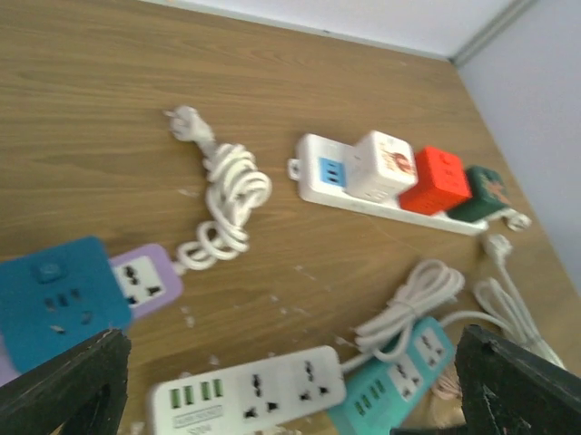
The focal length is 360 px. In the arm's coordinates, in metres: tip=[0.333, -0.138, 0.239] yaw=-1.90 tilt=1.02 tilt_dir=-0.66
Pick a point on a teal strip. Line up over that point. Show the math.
Teal strip: at (404, 368)
Where the gripper would land: (162, 387)
Gap right in the image ≈ 0.228 m
Gap up in the image ≈ 0.020 m
Image right, in the arm's axes = (cos(yaw), sin(yaw)) = (cos(-1.90), sin(-1.90)) = (-0.323, -0.946)
Image up, in the arm's axes = (-sin(yaw), cos(yaw)) = (0.946, -0.323)
Move = gap right × image right + gap up × image up = 0.228 × (-0.323, -0.946) + 0.020 × (0.946, -0.323) = (-0.055, -0.222) m
Target = tip + move = (0.333, -0.138) + (-0.055, -0.222) = (0.278, -0.360) m
Length of the move = √((-0.055)² + (-0.222)²) = 0.229 m
Lined up already (within 0.02 m)? 0.229 ≥ 0.02, so no
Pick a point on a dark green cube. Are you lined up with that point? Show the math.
Dark green cube: at (480, 192)
Where the gripper would land: (162, 387)
Gap right in the image ≈ 0.339 m
Gap up in the image ≈ 0.221 m
Image right, in the arm's axes = (cos(yaw), sin(yaw)) = (cos(-1.90), sin(-1.90)) = (-0.323, -0.946)
Image up, in the arm's axes = (-sin(yaw), cos(yaw)) = (0.946, -0.323)
Move = gap right × image right + gap up × image up = 0.339 × (-0.323, -0.946) + 0.221 × (0.946, -0.323) = (0.100, -0.392) m
Target = tip + move = (0.333, -0.138) + (0.100, -0.392) = (0.433, -0.530) m
Length of the move = √(0.100² + (-0.392)²) = 0.405 m
Lined up (within 0.02 m)? 0.405 ≥ 0.02, so no
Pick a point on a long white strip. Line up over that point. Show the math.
Long white strip: at (318, 177)
Where the gripper would land: (162, 387)
Gap right in the image ≈ 0.135 m
Gap up in the image ≈ 0.216 m
Image right, in the arm's axes = (cos(yaw), sin(yaw)) = (cos(-1.90), sin(-1.90)) = (-0.323, -0.946)
Image up, in the arm's axes = (-sin(yaw), cos(yaw)) = (0.946, -0.323)
Move = gap right × image right + gap up × image up = 0.135 × (-0.323, -0.946) + 0.216 × (0.946, -0.323) = (0.161, -0.197) m
Target = tip + move = (0.333, -0.138) + (0.161, -0.197) = (0.494, -0.335) m
Length of the move = √(0.161² + (-0.197)²) = 0.254 m
Lined up already (within 0.02 m)? 0.254 ≥ 0.02, so no
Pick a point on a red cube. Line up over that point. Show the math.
Red cube: at (436, 179)
Where the gripper would land: (162, 387)
Gap right in the image ≈ 0.256 m
Gap up in the image ≈ 0.214 m
Image right, in the arm's axes = (cos(yaw), sin(yaw)) = (cos(-1.90), sin(-1.90)) = (-0.323, -0.946)
Image up, in the arm's axes = (-sin(yaw), cos(yaw)) = (0.946, -0.323)
Move = gap right × image right + gap up × image up = 0.256 × (-0.323, -0.946) + 0.214 × (0.946, -0.323) = (0.120, -0.311) m
Target = tip + move = (0.333, -0.138) + (0.120, -0.311) = (0.453, -0.449) m
Length of the move = √(0.120² + (-0.311)²) = 0.333 m
Lined up already (within 0.02 m)? 0.333 ≥ 0.02, so no
